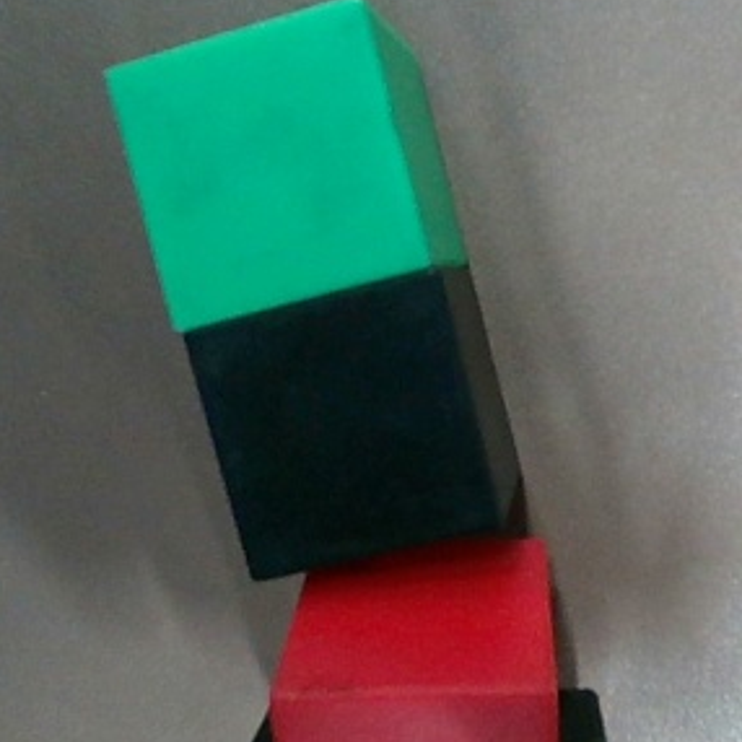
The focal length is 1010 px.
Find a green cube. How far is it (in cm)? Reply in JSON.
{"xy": [289, 154], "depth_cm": 12.1}
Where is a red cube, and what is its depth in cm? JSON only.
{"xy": [418, 725], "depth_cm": 12.8}
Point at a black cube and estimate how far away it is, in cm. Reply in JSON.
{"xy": [361, 413], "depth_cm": 12.6}
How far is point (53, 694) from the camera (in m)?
0.17
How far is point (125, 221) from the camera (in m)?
0.16
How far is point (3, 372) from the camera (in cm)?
16.9
